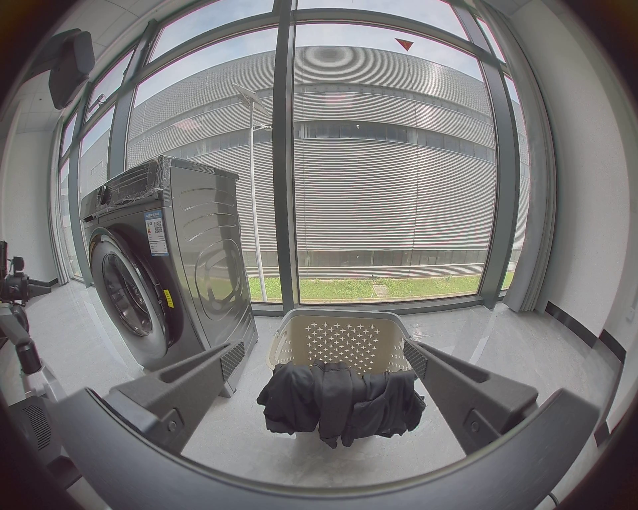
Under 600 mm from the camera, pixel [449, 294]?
No.
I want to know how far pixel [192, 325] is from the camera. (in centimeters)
39.1 cm or so.
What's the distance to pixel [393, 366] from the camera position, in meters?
About 0.477 m from the camera.
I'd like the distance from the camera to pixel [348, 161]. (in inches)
Roughly 33.8 in.
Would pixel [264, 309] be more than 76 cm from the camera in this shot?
Yes.
